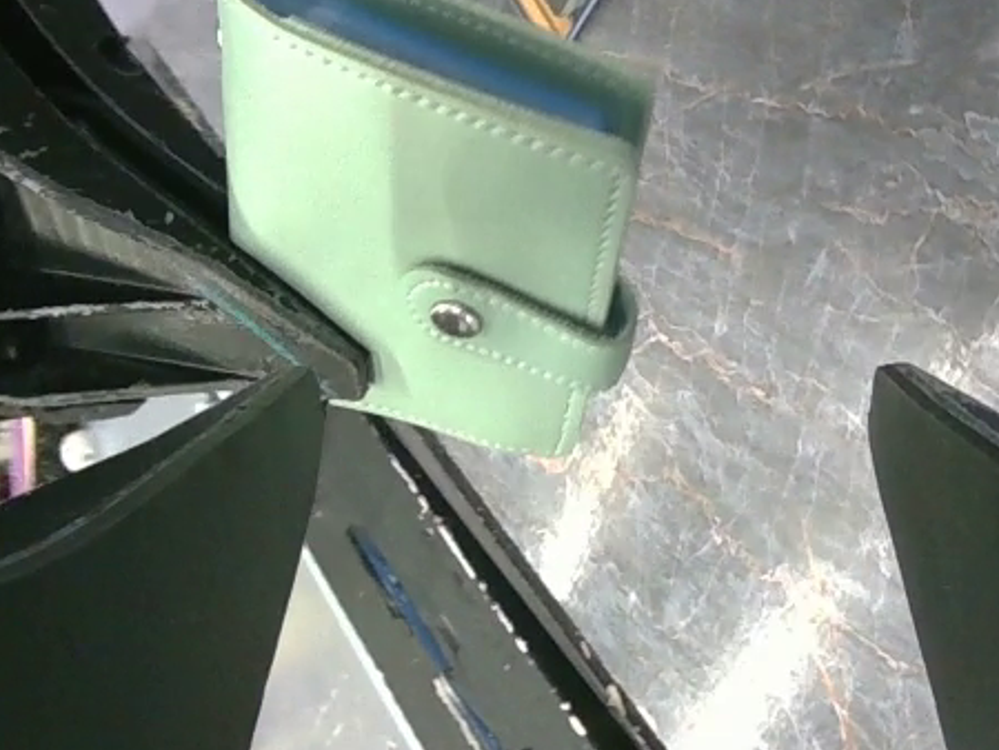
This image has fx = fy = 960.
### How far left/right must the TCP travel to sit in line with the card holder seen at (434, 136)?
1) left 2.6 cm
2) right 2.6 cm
1

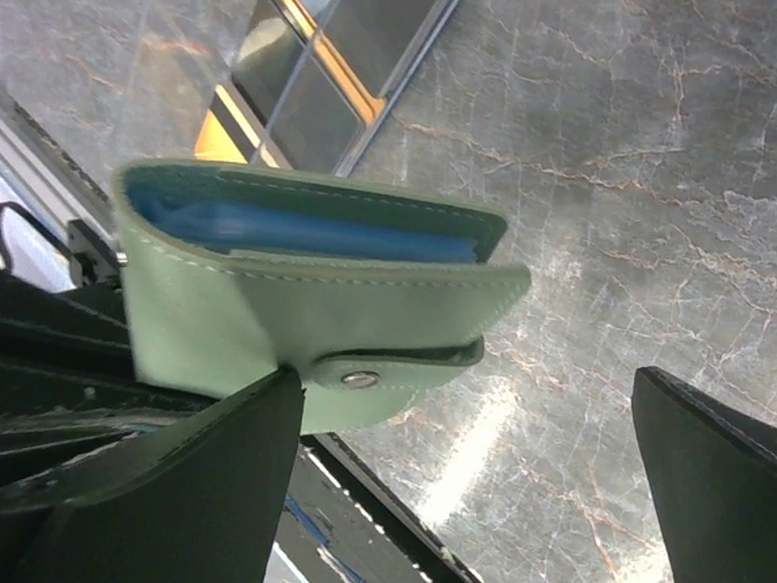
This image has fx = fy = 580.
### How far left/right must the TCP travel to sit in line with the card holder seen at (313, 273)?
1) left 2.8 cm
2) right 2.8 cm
1

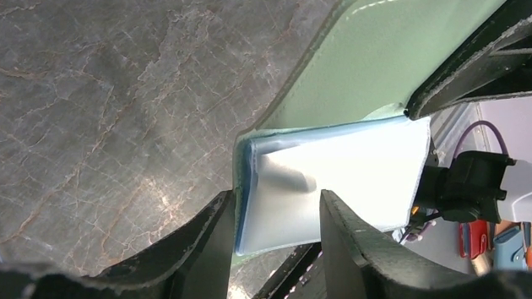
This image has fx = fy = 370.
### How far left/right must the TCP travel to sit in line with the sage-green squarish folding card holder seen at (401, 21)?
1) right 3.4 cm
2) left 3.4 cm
1

